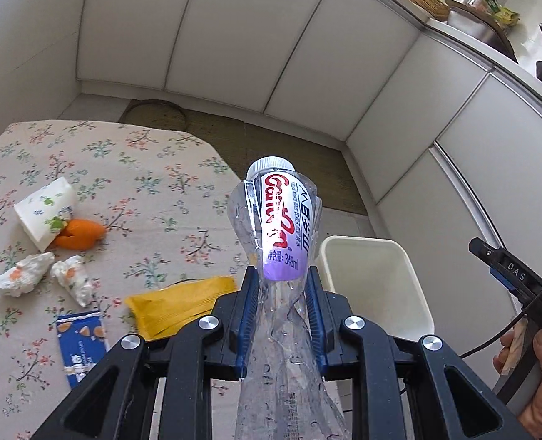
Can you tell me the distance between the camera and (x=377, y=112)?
90.4 centimetres

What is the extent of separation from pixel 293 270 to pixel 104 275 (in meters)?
0.24

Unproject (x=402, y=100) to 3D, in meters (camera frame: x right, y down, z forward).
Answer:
(0.476, -0.436, 0.773)

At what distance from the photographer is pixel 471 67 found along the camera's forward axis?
486 mm

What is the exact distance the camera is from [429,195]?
0.65 metres

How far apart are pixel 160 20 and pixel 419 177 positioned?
0.98m

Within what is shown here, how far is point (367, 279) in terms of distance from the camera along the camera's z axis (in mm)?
537

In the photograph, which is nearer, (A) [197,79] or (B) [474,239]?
(B) [474,239]

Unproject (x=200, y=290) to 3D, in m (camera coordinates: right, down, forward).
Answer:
(-0.077, 0.077, 0.268)

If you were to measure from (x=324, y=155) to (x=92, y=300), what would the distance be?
1.05 m

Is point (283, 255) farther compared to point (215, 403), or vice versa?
point (215, 403)

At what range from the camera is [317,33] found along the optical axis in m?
0.70

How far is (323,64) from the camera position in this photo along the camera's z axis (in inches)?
31.40

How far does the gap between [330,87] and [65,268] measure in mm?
984

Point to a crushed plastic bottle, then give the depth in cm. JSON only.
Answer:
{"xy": [282, 231], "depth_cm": 11.5}

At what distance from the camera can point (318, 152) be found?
1.09 metres

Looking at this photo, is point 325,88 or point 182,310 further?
point 325,88

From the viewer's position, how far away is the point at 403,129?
76.9 centimetres
